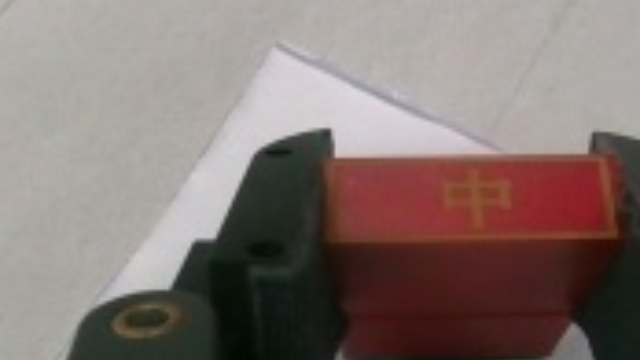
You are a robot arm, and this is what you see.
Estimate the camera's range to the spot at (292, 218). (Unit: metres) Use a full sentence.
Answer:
The camera is separated from the spot at (292, 218) by 0.089m.
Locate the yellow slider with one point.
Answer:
No yellow slider in view, so I can't say.
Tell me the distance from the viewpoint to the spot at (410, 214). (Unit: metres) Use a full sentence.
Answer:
The photo places the spot at (410, 214) at a depth of 0.096m.
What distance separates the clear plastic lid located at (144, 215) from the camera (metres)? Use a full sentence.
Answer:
I can't answer that: there isn't a clear plastic lid in the photo.
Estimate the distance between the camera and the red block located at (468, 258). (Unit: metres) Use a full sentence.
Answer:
Looking through the camera, the red block located at (468, 258) is about 0.095m away.
